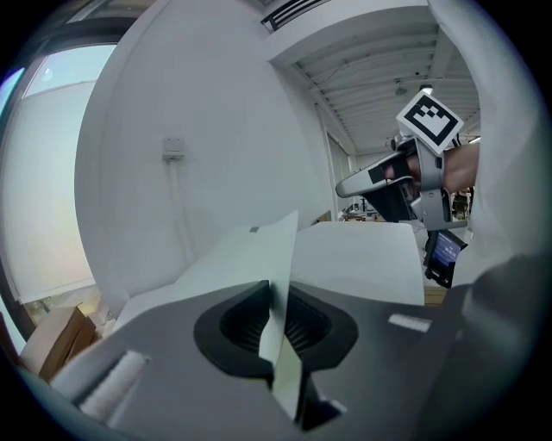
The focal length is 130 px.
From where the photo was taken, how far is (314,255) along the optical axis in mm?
488

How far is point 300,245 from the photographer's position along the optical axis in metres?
0.61

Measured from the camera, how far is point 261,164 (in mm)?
754

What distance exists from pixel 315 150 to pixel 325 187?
0.51 m

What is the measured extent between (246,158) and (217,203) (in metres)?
0.31

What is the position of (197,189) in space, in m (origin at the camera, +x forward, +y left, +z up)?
(0.482, 0.312, 0.116)

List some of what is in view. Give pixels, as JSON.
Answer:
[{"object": "raised cover", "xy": [250, 258]}]

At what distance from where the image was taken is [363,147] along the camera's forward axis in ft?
15.08

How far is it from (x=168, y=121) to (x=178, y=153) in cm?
16.3

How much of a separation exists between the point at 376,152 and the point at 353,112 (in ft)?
9.53

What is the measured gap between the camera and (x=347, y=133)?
142.34 inches

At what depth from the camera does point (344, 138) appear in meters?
3.69

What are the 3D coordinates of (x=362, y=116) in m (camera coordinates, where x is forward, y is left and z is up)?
(2.666, -2.472, 2.827)

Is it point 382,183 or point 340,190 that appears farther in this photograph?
point 340,190

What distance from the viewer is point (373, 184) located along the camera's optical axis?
0.461ft

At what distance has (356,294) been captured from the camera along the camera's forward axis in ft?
0.82

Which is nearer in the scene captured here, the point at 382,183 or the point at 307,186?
the point at 382,183

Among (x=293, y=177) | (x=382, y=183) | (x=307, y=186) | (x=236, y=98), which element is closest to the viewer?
(x=382, y=183)
